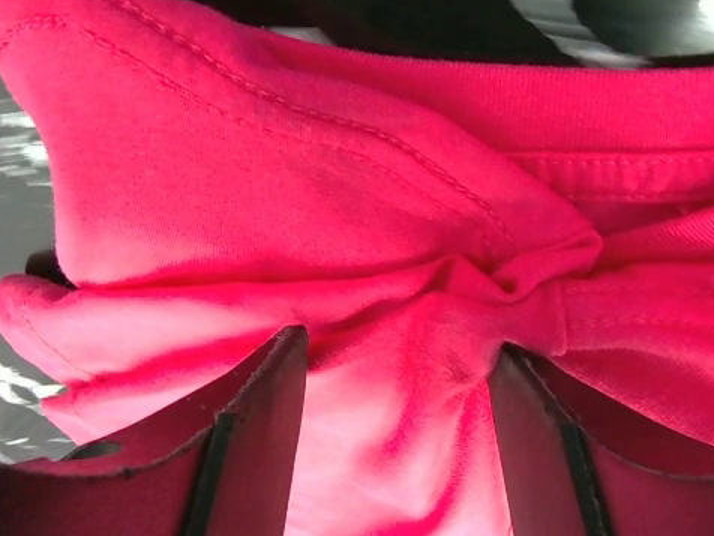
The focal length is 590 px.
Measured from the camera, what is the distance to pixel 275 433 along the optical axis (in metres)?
0.115

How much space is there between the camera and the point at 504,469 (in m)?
0.128

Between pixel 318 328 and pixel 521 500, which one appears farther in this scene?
pixel 318 328

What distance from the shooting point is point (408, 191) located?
12.2 centimetres

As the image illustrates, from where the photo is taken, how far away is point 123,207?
0.466 feet

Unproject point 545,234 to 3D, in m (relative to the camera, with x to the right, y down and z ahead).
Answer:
(0.039, -0.007, 0.118)

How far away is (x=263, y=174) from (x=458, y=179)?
0.042 m

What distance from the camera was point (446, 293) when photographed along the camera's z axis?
0.129m

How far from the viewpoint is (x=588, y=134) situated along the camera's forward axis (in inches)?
4.34

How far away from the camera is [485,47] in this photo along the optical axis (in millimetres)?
110

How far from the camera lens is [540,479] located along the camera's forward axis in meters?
0.095

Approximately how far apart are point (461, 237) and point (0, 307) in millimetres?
139

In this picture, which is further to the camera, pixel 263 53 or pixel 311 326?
pixel 311 326

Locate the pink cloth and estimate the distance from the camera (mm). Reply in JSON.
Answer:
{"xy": [396, 395], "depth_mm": 144}

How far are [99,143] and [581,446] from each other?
117 mm

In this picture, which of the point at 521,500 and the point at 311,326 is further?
the point at 311,326

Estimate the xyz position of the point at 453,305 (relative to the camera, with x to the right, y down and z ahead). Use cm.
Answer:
(2.1, 0.8, 12.7)

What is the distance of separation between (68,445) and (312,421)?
0.150 metres
